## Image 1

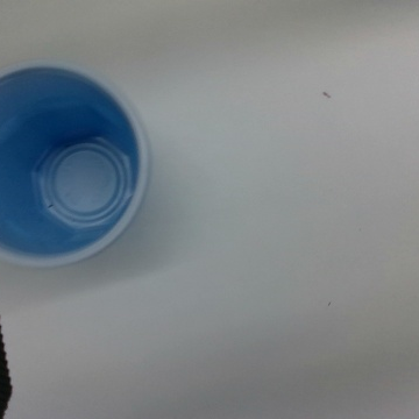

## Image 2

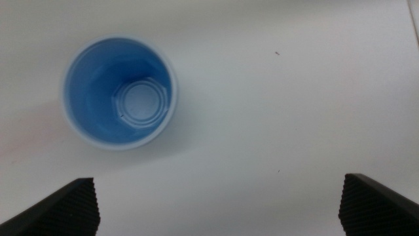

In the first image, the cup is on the left.
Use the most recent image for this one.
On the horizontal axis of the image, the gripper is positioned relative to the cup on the right.
